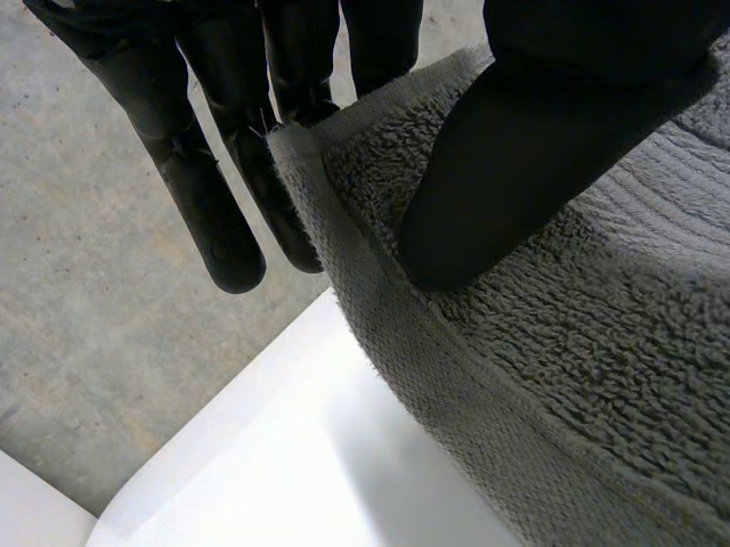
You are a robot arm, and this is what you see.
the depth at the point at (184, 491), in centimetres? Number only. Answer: 33.7
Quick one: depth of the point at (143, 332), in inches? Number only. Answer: 18.9
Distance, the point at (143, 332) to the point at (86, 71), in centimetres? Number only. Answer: 27.1
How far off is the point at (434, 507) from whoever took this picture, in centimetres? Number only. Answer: 15.7
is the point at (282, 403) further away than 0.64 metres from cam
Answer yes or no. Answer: No.
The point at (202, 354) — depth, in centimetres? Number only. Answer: 50.1
